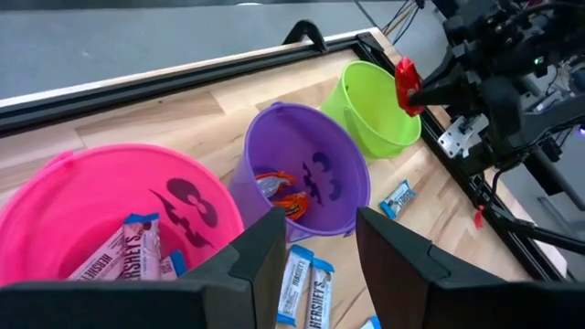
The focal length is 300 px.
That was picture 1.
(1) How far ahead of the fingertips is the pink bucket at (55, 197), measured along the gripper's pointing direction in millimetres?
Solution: Roughly 85 millimetres.
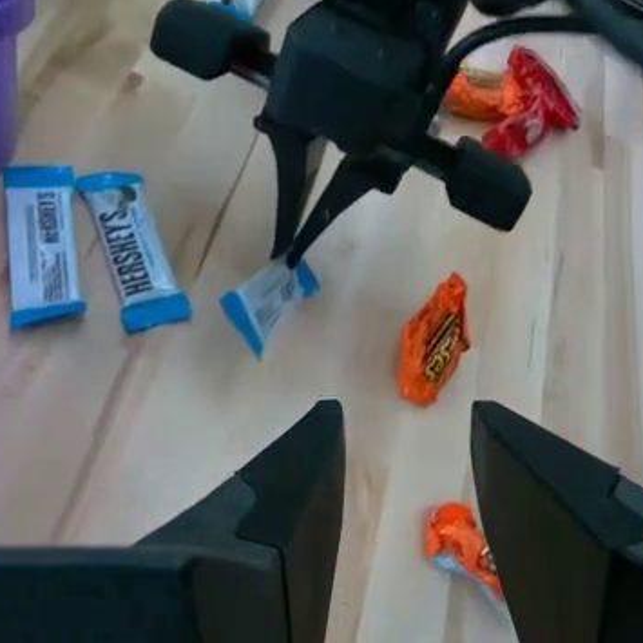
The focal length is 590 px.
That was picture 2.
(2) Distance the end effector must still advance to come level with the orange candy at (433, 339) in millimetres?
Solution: Roughly 207 millimetres.
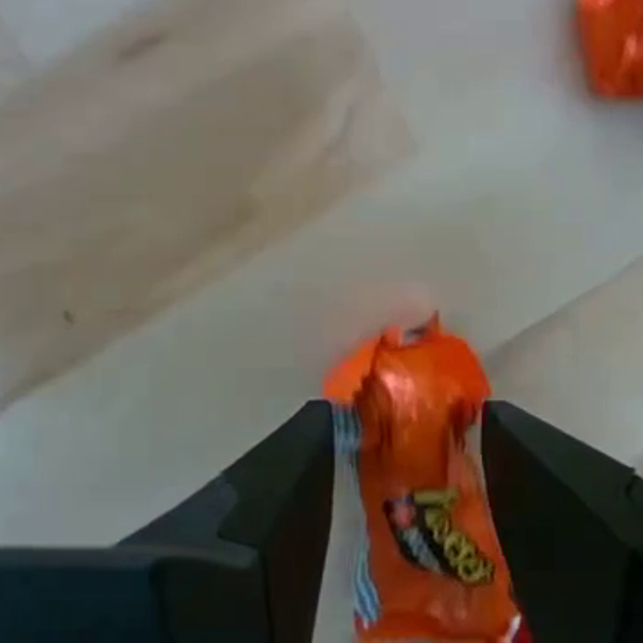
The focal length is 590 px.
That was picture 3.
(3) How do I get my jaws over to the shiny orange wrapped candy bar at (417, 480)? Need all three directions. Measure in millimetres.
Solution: Right by 1 millimetre / down by 6 millimetres / back by 9 millimetres.
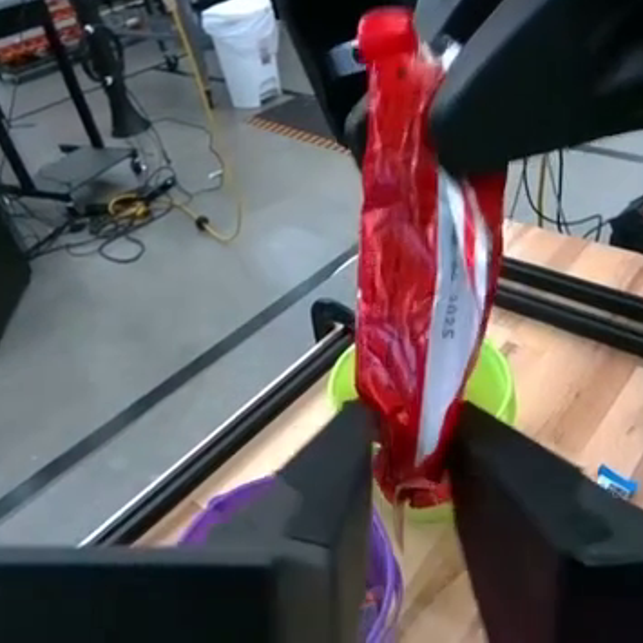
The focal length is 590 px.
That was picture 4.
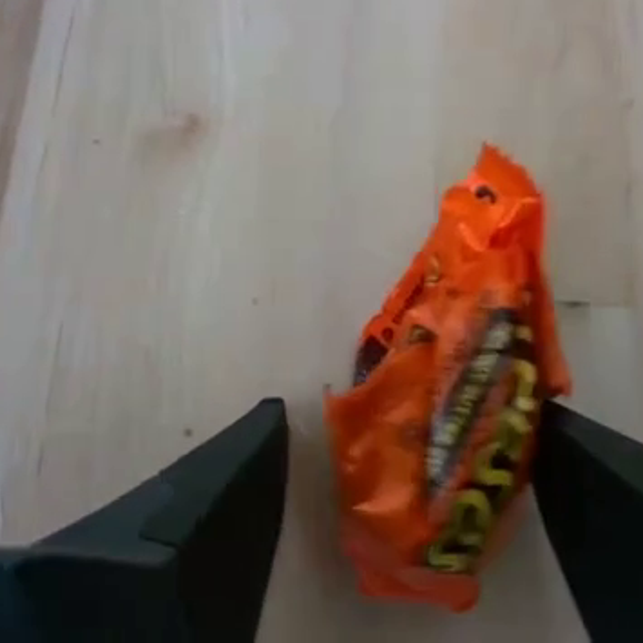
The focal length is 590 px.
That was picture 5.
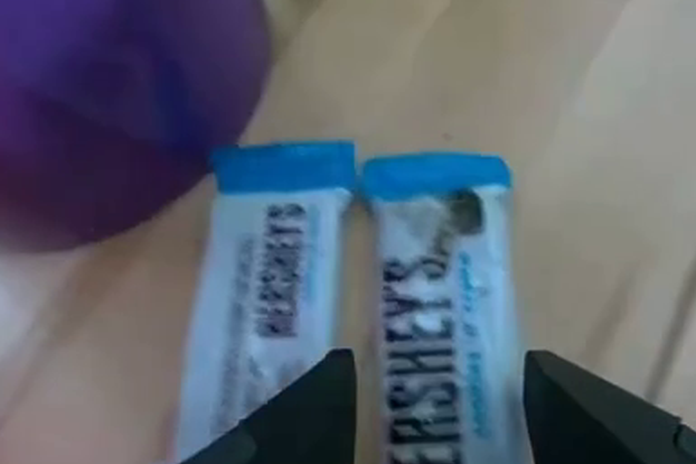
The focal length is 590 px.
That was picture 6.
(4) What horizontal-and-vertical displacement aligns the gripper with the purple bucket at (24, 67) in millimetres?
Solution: Left by 69 millimetres / up by 54 millimetres.
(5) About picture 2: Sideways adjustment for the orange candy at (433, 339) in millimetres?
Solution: Right by 32 millimetres.
